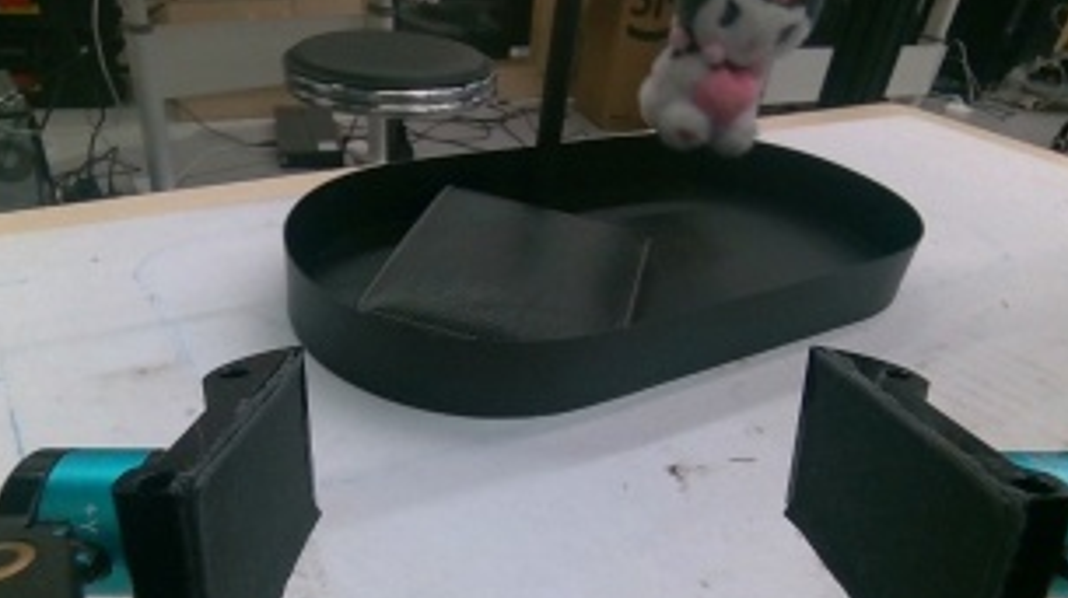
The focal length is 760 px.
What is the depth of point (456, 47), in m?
1.233
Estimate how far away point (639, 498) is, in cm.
22.5
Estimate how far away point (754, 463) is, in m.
0.243
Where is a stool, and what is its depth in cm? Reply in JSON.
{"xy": [390, 75], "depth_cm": 106.3}
